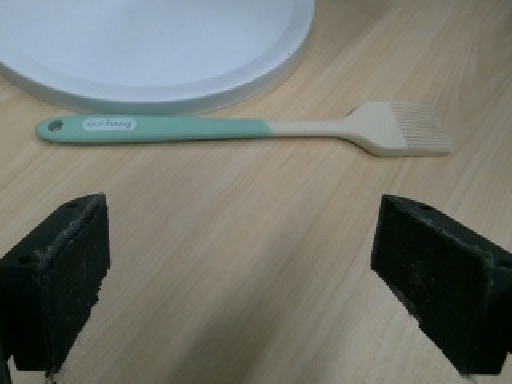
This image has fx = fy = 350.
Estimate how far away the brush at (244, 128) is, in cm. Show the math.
Real span: about 20.4 cm
Endpoints: (36, 128), (444, 128)
Span in pixels = 444 - 36 = 408 px
Distance from the camera = focal length * real span / span in pixels = 350 * 20.4 / 408 = 17.5 cm
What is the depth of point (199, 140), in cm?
17.0
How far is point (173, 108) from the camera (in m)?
0.169
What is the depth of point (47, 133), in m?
0.158
